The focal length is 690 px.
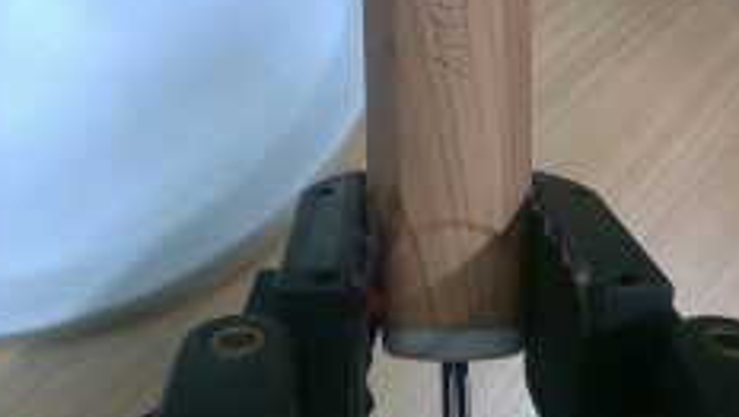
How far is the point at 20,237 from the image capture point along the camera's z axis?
156 millimetres

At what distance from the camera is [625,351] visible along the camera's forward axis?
7.6 cm

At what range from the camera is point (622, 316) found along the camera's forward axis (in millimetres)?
74

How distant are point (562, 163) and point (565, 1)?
54mm

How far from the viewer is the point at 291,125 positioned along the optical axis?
0.571 feet

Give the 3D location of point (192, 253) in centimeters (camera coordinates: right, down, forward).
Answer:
(-4.1, 1.0, 16.0)

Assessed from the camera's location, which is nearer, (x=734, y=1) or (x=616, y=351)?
(x=616, y=351)

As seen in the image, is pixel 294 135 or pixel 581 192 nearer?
pixel 581 192

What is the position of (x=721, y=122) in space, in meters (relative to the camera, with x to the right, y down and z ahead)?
(0.107, -0.026, 0.208)

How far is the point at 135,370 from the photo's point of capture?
0.16 meters

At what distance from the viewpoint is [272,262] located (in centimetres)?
17.3

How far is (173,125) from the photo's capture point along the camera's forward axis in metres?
0.17

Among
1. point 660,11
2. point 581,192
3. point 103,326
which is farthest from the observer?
point 660,11

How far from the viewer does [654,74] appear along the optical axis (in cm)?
20.9

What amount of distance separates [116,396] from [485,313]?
0.337 ft

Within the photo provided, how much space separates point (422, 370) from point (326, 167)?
58mm

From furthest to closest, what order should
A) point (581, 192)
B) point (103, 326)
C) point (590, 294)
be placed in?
point (103, 326) > point (581, 192) > point (590, 294)

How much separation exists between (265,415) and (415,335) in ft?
0.12

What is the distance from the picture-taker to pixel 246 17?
0.18 metres

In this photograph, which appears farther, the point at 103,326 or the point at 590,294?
the point at 103,326

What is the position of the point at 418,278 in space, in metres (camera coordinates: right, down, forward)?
(0.007, 0.010, 0.096)

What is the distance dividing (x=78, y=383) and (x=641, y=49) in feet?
0.60

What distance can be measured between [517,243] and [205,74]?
107 millimetres
